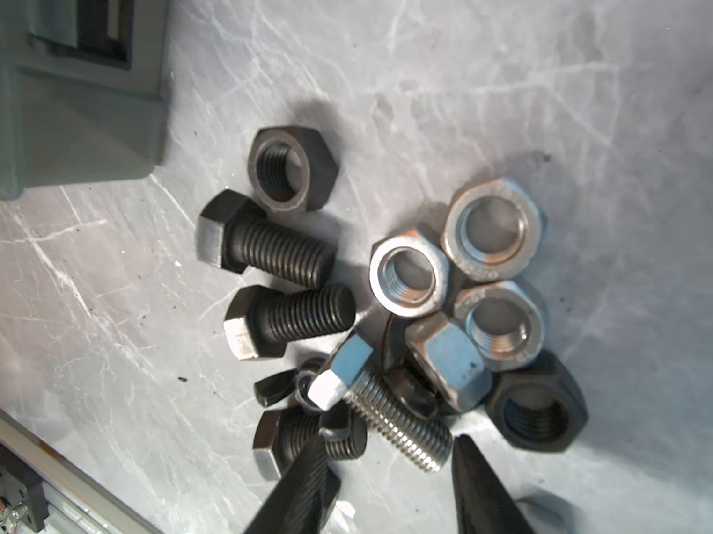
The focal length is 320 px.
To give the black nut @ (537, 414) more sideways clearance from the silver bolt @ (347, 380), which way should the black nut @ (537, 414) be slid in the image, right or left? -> right
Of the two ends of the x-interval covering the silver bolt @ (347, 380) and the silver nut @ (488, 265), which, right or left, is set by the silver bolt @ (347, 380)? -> left
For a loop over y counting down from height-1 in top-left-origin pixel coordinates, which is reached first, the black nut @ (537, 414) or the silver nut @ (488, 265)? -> the black nut
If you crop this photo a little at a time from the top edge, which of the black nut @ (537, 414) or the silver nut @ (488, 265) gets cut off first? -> the silver nut
